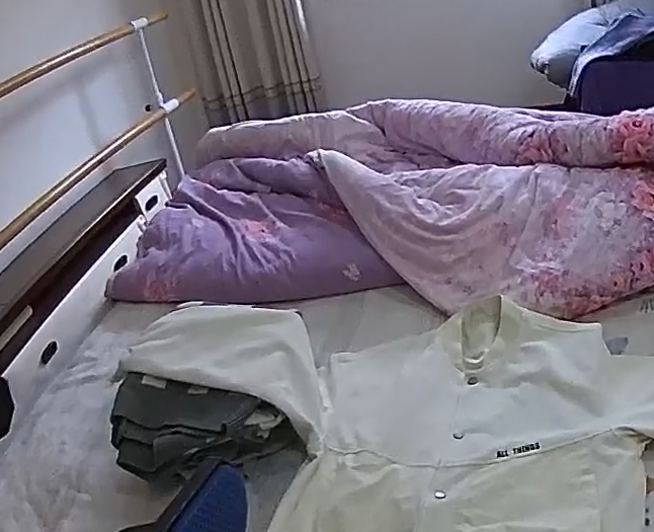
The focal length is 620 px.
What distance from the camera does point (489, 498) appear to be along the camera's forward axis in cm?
77.8

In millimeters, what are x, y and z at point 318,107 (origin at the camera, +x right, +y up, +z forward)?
(-78, 952, 3736)

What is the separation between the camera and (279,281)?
4.492 ft

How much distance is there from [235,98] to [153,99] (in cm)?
56.6

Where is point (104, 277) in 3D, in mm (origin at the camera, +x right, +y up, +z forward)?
(-962, -40, 2562)

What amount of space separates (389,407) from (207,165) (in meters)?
1.22

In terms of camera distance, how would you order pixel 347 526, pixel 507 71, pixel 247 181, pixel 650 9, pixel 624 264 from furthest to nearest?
pixel 507 71 → pixel 650 9 → pixel 247 181 → pixel 624 264 → pixel 347 526

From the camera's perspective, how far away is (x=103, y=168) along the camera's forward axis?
10.134ft

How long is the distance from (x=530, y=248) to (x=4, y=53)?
249.2 centimetres

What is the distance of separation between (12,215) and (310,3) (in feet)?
6.87

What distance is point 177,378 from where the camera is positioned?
962mm

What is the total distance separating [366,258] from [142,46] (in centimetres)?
241.7

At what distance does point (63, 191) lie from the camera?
7.734 ft

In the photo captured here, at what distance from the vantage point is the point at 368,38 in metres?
3.54

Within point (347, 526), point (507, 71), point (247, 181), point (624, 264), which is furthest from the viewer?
point (507, 71)

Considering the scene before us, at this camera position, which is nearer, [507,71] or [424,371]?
[424,371]

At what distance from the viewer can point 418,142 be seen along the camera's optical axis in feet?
5.76

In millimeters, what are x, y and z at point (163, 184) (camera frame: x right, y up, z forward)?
(-837, 400, 3068)

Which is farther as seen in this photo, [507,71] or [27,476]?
[507,71]

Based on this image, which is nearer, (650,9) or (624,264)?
(624,264)

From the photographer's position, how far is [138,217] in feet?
9.31

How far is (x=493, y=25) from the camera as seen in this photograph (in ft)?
10.81

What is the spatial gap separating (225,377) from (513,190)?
71.2 centimetres
